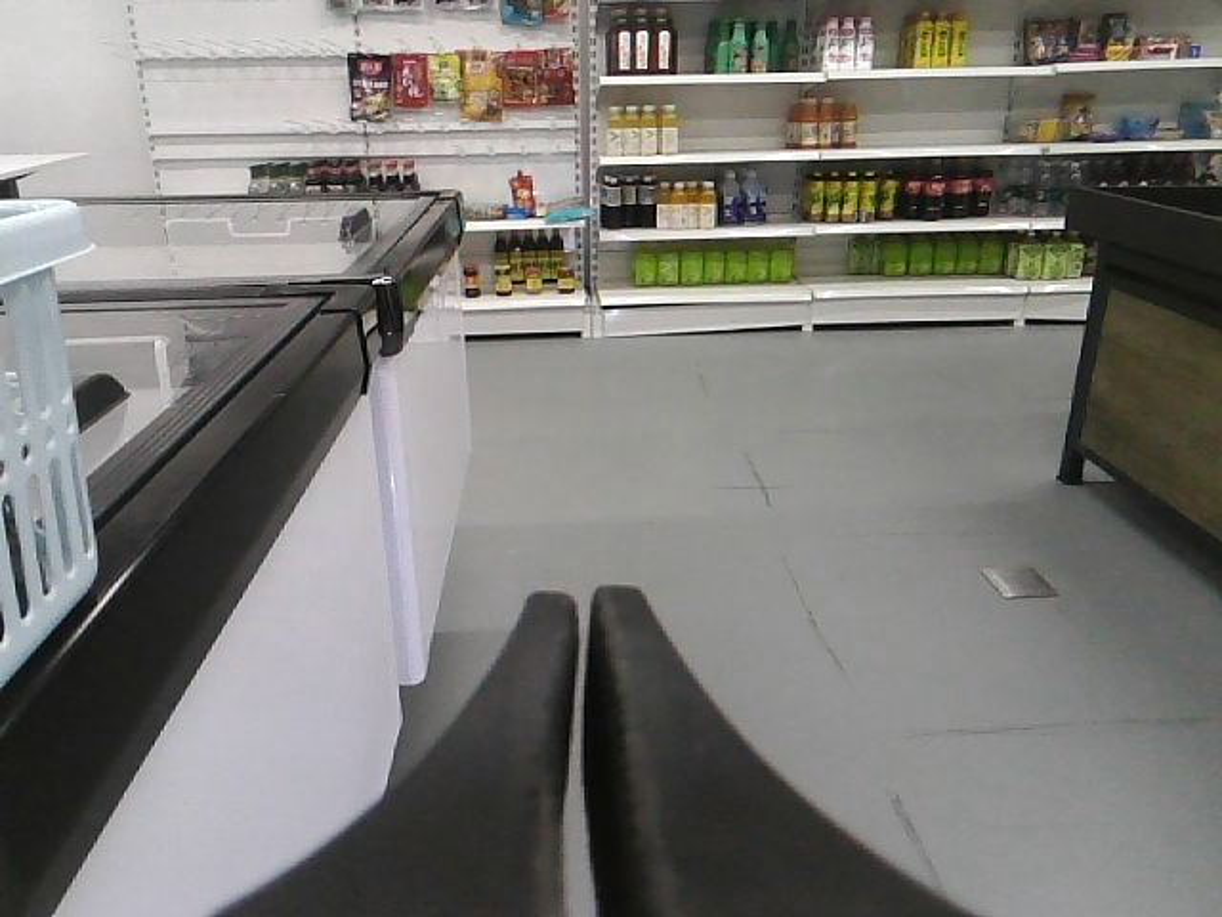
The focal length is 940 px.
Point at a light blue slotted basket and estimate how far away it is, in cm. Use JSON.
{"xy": [37, 440], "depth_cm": 34.0}
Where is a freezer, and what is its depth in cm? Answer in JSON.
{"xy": [212, 411], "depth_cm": 63.3}
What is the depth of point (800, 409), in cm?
313.5
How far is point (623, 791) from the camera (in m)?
0.084
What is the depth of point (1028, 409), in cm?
309.0
